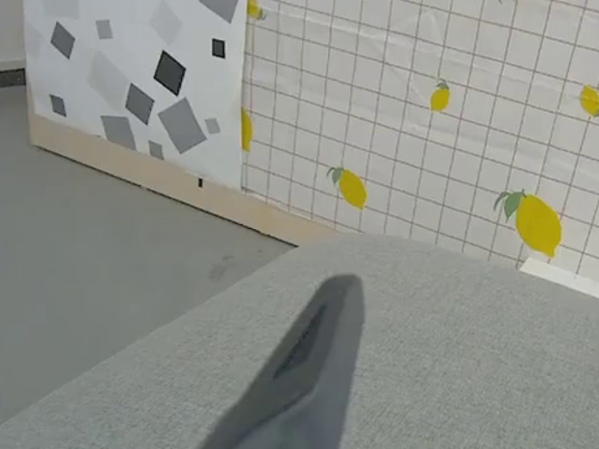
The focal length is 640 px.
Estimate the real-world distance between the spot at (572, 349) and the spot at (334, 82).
About 811 mm.
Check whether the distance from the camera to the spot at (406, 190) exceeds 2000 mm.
No.
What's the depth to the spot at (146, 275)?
About 1225 mm.
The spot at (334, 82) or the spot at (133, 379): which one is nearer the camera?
The spot at (133, 379).
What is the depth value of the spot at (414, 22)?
About 1016 mm.
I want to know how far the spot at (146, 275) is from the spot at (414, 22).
About 639 mm.
